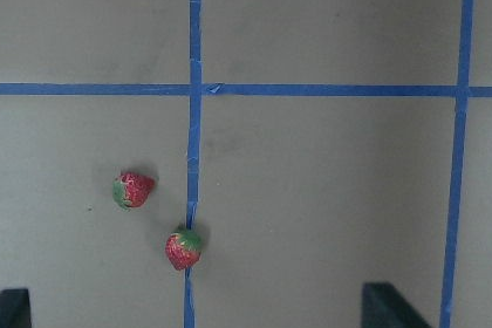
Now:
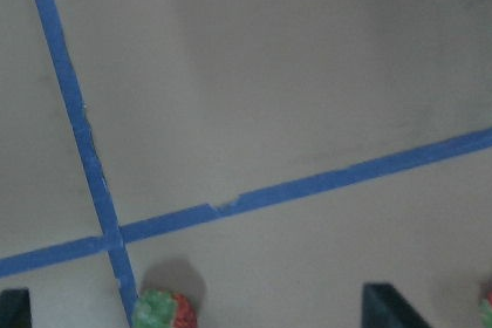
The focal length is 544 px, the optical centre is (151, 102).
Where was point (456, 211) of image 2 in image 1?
[118, 126]
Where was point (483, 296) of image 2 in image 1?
[119, 177]
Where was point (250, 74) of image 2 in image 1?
[21, 15]
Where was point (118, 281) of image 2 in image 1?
out of view
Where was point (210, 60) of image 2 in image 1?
[1, 0]
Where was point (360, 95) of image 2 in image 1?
[80, 45]
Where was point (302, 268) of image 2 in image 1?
[23, 136]
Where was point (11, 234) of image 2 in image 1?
out of view
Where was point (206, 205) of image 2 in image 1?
out of view
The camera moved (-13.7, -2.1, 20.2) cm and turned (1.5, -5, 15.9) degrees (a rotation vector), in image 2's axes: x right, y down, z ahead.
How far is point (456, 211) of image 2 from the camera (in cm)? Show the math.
In image 1: (118, 126)
Lens distortion: small
Without the rotation = (118, 126) rotated by (-1.5, 5, -15.9) degrees = (175, 142)
Shift in x = 175 - 456 = -281 px
Pixels from centre = 175 - 151 = 24 px
Depth = (focal length × move right - pixels from centre × move ahead) / shift = (544 × (-13.7) - 24 × 20.2) / (-281) = (-7452.8 - 484.8) / (-281) = -7937.6 / (-281) = 28.2 cm
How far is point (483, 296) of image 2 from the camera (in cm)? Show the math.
In image 1: (119, 177)
Lens distortion: small
Without the rotation = (119, 177) rotated by (-1.5, 5, -15.9) degrees = (190, 191)
Shift in x = 190 - 483 = -293 px
Pixels from centre = 190 - 151 = 39 px
Depth = (focal length × move right - pixels from centre × move ahead) / shift = (544 × (-13.7) - 39 × 20.2) / (-293) = (-7452.8 - 787.8) / (-293) = -8240.6 / (-293) = 28.1 cm
